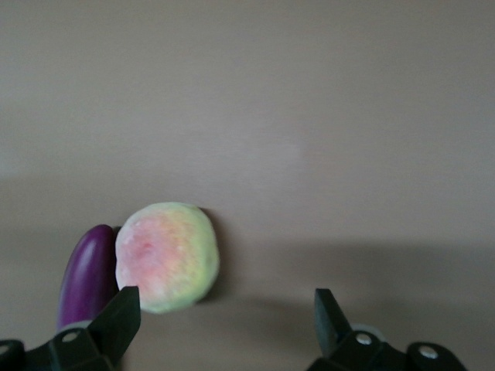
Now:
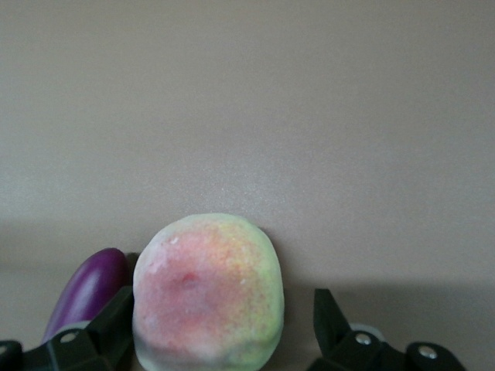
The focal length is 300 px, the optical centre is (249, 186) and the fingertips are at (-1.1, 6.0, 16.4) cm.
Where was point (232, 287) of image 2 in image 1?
[172, 251]
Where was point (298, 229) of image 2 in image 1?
[232, 209]
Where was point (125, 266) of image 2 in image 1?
[112, 235]
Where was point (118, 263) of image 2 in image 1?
[106, 235]
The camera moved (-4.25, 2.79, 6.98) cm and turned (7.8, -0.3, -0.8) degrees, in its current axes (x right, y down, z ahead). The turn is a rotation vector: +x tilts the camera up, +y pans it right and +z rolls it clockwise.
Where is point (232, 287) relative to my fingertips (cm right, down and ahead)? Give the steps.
Same point in image 1: (172, 251)
Lens distortion: small
With the camera's turn undone = (172, 251) rotated by (-7.8, 0.3, 0.8) degrees = (169, 294)
Shift in x = 169 − 232 = -63 px
Pixels from centre = 169 − 249 = -80 px
Depth = (focal length × move right − pixels from centre × move ahead) ÷ shift = (300 × (-4.25) − (-80) × 6.98) ÷ (-63) = (-1275 − (-558.4)) ÷ (-63) = -716.6 ÷ (-63) = 11.4 cm
Right of the camera = (x − centre x) × depth ÷ focal length = (232 − 249) × 11.4 ÷ 300 = -0.6 cm
Down from the camera = (y − centre y) × depth ÷ focal length = (287 − 186) × 11.4 ÷ 300 = 3.8 cm
From the fingertips = (right, down, depth) − fingertips = (-0.6, 3.8, 11.4) − (-1.1, 6.0, 16.4) = (0.5, -2.2, -5.0) cm
Is that point where the fingertips would close? no
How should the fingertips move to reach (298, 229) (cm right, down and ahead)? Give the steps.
Same point in image 1: (232, 209)
Lens distortion: small
With the camera's turn undone = (232, 209) rotated by (-7.8, 0.3, 0.8) degrees = (233, 251)
Shift in x = 233 − 298 = -65 px
Pixels from centre = 233 − 249 = -16 px
Depth = (focal length × move right − pixels from centre × move ahead) ÷ shift = (300 × (-4.25) − (-16) × 6.98) ÷ (-65) = (-1275 − (-111.68)) ÷ (-65) = -1163.32 ÷ (-65) = 17.9 cm
Right of the camera = (x − centre x) × depth ÷ focal length = (298 − 249) × 17.9 ÷ 300 = 2.9 cm
Down from the camera = (y − centre y) × depth ÷ focal length = (229 − 186) × 17.9 ÷ 300 = 2.6 cm
From the fingertips = (right, down, depth) − fingertips = (2.9, 2.6, 17.9) − (-1.1, 6.0, 16.4) = (4.0, -3.4, 1.5) cm
Is that point where the fingertips would close? no
